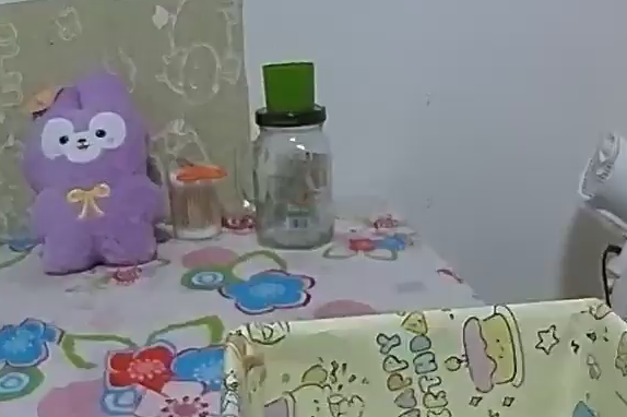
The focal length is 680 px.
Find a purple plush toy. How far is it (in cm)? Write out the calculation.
Position in the image: (85, 158)
Opposite edges: (27, 181), (147, 162)
Apparent size = √((147 - 27)² + (181 - 162)²) = 121 px
Real size ≈ 13.0 cm
Depth = focal length × real size / apparent size = 680 × 13.0 / 121 = 73.1 cm
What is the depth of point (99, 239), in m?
0.670
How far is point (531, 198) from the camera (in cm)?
86.0
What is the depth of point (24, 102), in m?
0.752
